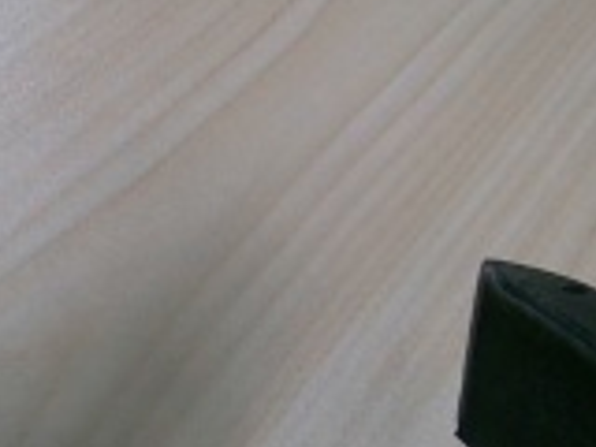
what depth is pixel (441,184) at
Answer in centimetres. About 16.1cm.
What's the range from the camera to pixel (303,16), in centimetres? About 15.7cm.
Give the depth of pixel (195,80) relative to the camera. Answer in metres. About 0.140m.
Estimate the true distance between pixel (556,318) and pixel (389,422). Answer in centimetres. About 5.7cm.
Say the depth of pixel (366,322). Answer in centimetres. About 14.3cm.
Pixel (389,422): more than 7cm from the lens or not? Yep.
